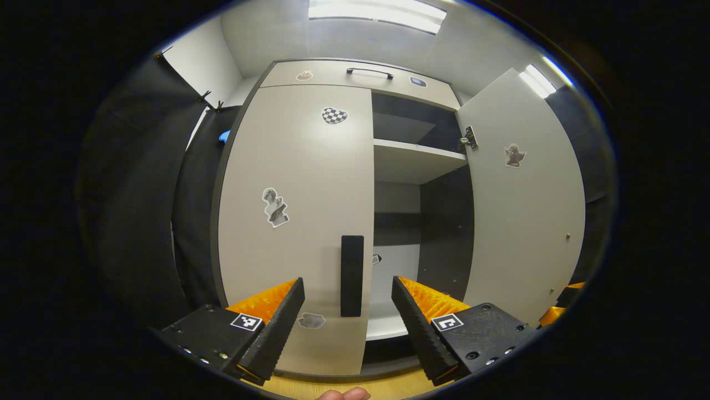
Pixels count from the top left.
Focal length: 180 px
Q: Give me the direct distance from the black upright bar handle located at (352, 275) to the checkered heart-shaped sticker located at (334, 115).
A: 29.4 centimetres
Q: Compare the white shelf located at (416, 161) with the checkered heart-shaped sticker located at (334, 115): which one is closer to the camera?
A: the checkered heart-shaped sticker
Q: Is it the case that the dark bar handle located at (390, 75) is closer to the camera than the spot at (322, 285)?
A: no
